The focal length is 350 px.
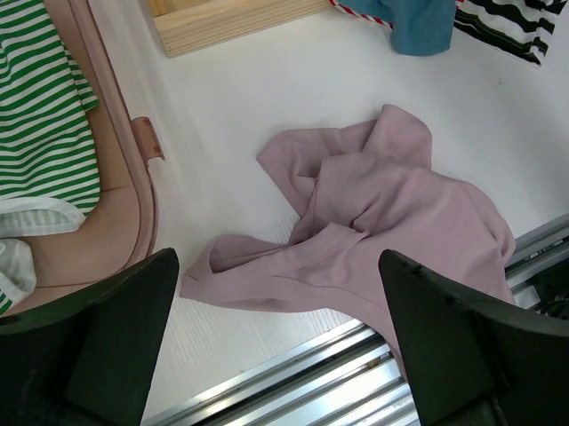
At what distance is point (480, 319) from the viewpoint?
0.08 meters

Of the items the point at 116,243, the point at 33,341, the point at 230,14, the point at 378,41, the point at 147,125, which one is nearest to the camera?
the point at 33,341

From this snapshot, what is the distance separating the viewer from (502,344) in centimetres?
7.0

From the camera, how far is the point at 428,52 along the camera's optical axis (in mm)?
438

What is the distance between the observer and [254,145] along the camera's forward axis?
402 millimetres

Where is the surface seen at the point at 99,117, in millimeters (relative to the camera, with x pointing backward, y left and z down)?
(-375, 204, -108)

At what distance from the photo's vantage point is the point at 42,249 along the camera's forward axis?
0.35 metres

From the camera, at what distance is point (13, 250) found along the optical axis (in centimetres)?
33.1

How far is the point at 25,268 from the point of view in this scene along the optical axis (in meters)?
0.33

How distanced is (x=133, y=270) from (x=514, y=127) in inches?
19.29

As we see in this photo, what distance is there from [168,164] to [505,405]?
0.38 metres

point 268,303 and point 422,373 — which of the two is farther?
point 268,303

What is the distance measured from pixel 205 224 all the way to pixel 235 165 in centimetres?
7.5

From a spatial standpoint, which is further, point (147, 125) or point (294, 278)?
point (294, 278)

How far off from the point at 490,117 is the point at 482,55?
0.284 ft

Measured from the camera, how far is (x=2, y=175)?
1.032 ft

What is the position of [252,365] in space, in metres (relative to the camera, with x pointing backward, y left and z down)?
(-0.368, 0.036, 0.159)

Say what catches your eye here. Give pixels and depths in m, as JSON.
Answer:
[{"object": "pink basin", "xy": [142, 221], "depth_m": 0.289}]
